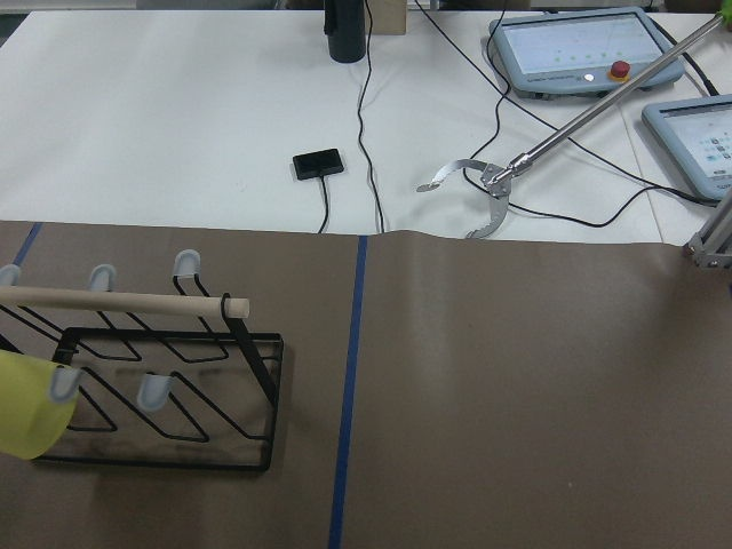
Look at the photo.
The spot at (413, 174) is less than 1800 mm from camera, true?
yes
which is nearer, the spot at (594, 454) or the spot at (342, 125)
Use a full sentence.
Between the spot at (342, 125) and the spot at (594, 454), the nearer to the camera turns out to be the spot at (594, 454).
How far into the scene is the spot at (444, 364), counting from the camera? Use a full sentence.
The camera is separated from the spot at (444, 364) by 525 mm.
